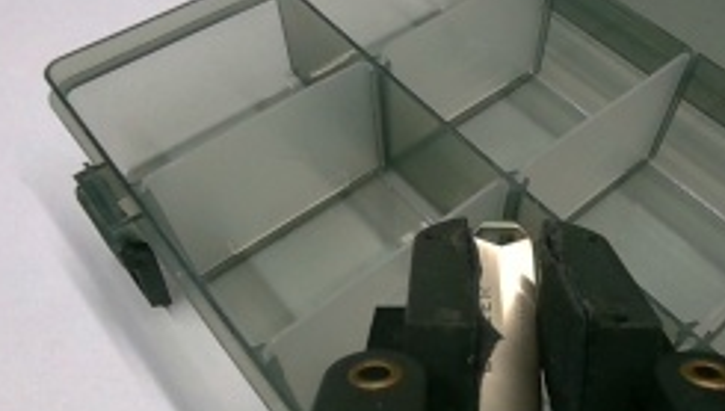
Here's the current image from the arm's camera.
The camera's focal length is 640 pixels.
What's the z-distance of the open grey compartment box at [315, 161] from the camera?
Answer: About 0.168 m
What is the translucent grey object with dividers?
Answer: A plastic compartment box
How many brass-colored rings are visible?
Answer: Two
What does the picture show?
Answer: A black gripper holds a shiny metallic object over a translucent grey plastic box with empty divided compartments on a white surface.
